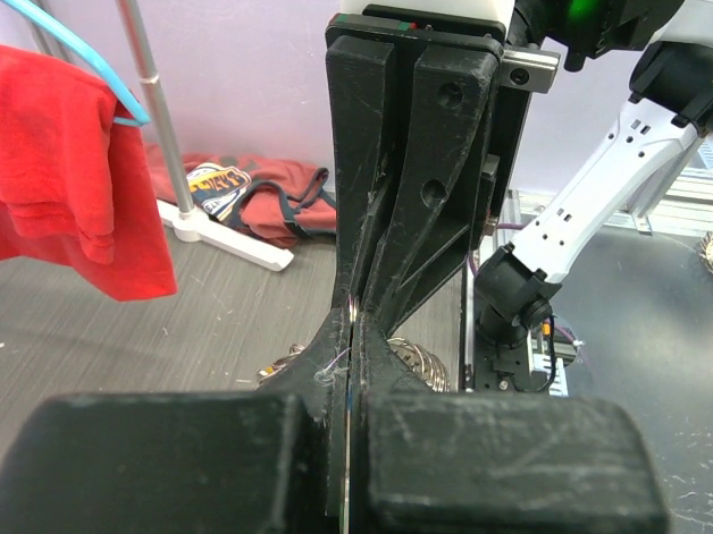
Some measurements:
Tell me whether the spot at (227, 230) is closer to the camera than the spot at (384, 269).
1) No
2) Yes
Answer: 1
Tell me whether the spot at (656, 16) is closer to the camera than the spot at (488, 519).
1) Yes
2) No
Answer: 2
Tell me whether the spot at (534, 35) is closer to the camera than the spot at (347, 383).
1) Yes
2) No
Answer: 2
The spot at (132, 298) is how far from the camera?
1) 31.5 cm
2) 46.8 cm
Answer: 2
